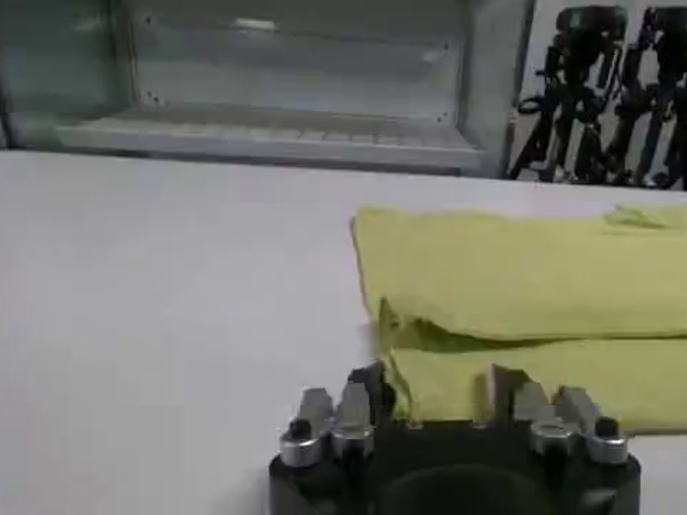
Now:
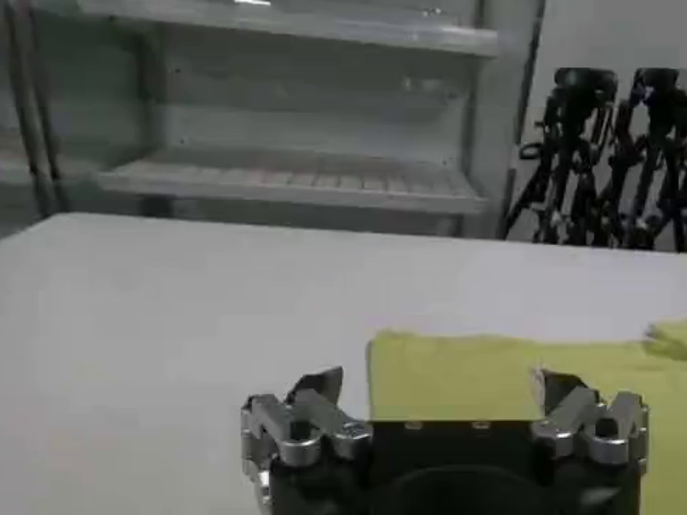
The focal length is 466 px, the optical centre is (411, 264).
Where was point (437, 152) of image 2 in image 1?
[430, 109]
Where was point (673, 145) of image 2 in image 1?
[684, 94]
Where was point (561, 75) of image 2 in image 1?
[563, 19]
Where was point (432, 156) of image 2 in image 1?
[426, 114]
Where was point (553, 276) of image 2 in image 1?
[565, 213]
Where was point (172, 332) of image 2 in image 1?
[100, 267]
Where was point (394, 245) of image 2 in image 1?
[381, 184]
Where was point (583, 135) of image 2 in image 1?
[587, 83]
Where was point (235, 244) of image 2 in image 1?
[196, 181]
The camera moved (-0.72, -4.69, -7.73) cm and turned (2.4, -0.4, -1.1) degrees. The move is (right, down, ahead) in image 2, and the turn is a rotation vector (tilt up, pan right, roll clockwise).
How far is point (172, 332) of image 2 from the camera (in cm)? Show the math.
Same point in image 1: (100, 267)
Lens distortion: small
Without the rotation = (100, 267) rotated by (-2.4, 0.4, 1.1) degrees = (104, 281)
Shift in x = 104 - 172 = -68 px
Pixels from centre = 104 - 411 = -307 px
Depth = (focal length · move right - pixels from centre · move ahead) / shift = (466 · (-0.72) - (-307) · (-7.73)) / (-68) = (-335.52 - 2373.11) / (-68) = -2708.63 / (-68) = 39.8 cm
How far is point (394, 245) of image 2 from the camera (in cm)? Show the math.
Same point in image 1: (381, 184)
Lens distortion: small
Without the rotation = (381, 184) rotated by (-2.4, 0.4, 1.1) degrees = (386, 203)
Shift in y = 203 - 245 = -42 px
Pixels from centre = 203 - 264 = -61 px
Depth = (focal length · move down - pixels from centre · move ahead) / shift = (466 · (-4.69) - (-61) · (-7.73)) / (-42) = (-2185.54 - 471.53) / (-42) = -2657.07 / (-42) = 63.3 cm
